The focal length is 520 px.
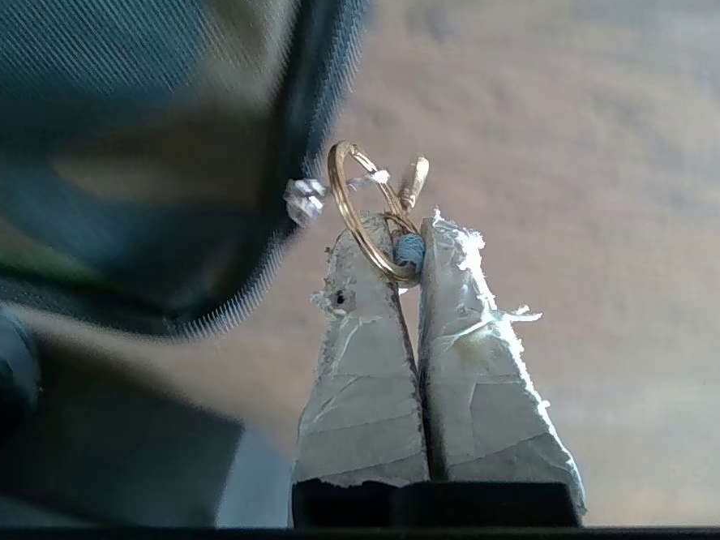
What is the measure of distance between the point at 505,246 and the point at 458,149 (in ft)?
0.28

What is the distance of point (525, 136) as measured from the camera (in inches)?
11.84

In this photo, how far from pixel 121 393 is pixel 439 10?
42.3 cm

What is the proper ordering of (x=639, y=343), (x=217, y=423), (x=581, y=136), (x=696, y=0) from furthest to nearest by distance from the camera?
(x=217, y=423)
(x=639, y=343)
(x=581, y=136)
(x=696, y=0)

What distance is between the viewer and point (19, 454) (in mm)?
411

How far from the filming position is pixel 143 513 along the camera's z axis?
0.39m

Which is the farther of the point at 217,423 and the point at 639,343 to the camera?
the point at 217,423

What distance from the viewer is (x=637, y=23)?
10.01 inches

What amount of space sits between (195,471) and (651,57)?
443 millimetres

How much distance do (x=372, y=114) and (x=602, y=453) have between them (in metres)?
0.45

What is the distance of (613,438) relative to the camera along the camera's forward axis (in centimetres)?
52.7

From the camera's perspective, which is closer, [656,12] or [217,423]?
[656,12]

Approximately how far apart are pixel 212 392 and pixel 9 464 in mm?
175

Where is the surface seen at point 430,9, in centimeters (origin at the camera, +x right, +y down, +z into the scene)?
(3.5, -13.0, 25.9)

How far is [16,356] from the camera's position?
1.575 feet

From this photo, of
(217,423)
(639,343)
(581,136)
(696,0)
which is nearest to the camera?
(696,0)

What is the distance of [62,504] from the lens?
380 millimetres

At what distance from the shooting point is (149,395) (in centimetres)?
49.5

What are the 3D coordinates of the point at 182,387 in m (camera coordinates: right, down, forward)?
(-0.176, 0.117, 0.519)

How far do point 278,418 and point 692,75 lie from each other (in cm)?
46.0

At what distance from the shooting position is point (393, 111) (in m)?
0.30

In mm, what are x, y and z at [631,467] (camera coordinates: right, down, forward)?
(293, 214, 565)

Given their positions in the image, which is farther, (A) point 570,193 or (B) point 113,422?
(B) point 113,422
